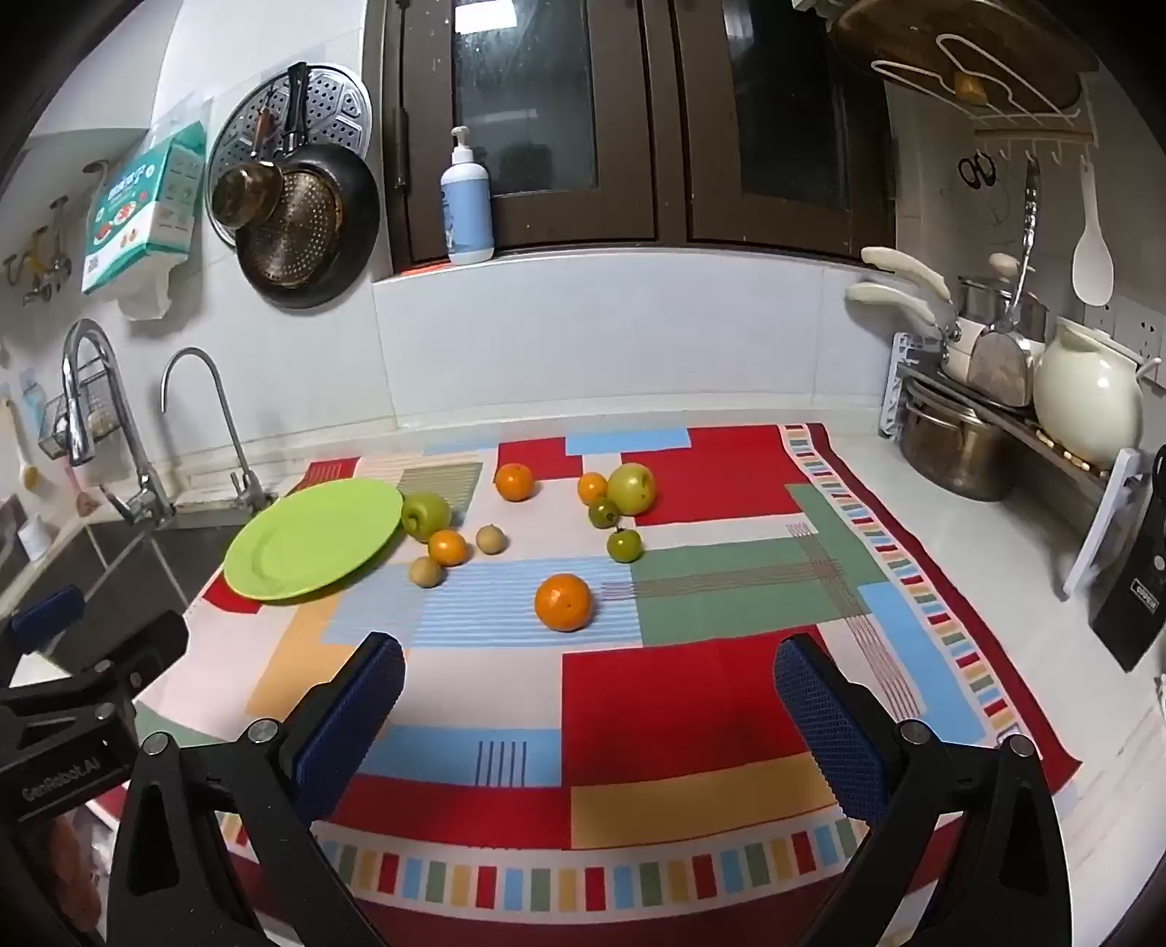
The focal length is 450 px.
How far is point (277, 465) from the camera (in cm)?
57.6
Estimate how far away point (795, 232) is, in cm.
51.5
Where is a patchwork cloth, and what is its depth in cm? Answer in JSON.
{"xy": [655, 699], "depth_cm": 25.9}
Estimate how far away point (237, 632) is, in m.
0.30
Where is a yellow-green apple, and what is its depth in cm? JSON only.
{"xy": [632, 489], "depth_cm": 41.8}
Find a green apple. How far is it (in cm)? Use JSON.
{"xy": [426, 514], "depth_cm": 39.5}
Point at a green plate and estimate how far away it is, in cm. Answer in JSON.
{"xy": [313, 540], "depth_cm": 41.6}
